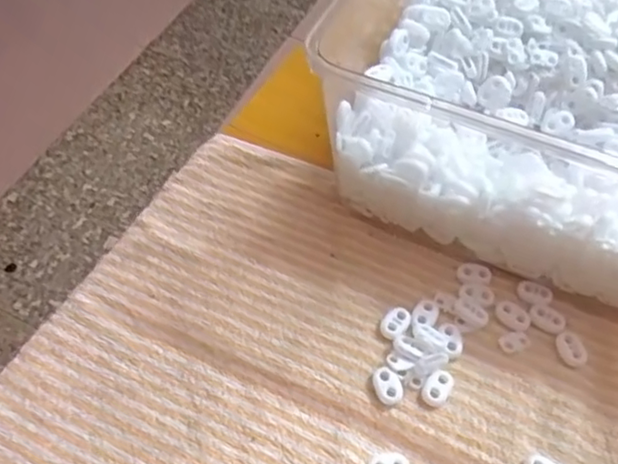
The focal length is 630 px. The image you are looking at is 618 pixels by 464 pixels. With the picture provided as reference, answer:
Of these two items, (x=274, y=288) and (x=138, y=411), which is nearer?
(x=138, y=411)

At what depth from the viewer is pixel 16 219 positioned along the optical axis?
1045 mm

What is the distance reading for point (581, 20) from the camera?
1.431ft

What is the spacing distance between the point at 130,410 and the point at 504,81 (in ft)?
1.052

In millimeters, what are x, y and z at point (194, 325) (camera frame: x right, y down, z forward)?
(-71, 58, 386)

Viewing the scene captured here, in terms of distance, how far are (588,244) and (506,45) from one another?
0.537 feet

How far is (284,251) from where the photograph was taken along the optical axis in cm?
41.7

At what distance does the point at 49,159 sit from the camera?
113.6 centimetres

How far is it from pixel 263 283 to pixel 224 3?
3.763 ft

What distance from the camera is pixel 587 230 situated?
1.124 ft

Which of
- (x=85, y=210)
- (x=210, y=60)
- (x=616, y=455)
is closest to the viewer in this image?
(x=616, y=455)

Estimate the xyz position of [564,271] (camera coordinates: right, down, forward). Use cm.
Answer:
(15.5, 2.4, 38.0)

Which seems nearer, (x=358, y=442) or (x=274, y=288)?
(x=358, y=442)

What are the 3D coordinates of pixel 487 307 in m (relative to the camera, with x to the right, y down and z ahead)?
(0.113, 0.047, 0.396)

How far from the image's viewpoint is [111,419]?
35.1 centimetres

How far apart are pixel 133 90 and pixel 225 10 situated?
31.4 cm

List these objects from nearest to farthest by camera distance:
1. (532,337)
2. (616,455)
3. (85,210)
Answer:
(616,455) → (532,337) → (85,210)

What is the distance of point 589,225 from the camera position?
0.342 meters

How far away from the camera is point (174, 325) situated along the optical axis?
386 mm

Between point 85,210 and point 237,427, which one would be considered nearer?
point 237,427

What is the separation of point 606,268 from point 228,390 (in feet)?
0.746

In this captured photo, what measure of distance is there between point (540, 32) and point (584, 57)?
0.035 meters

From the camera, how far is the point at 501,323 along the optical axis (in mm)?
391
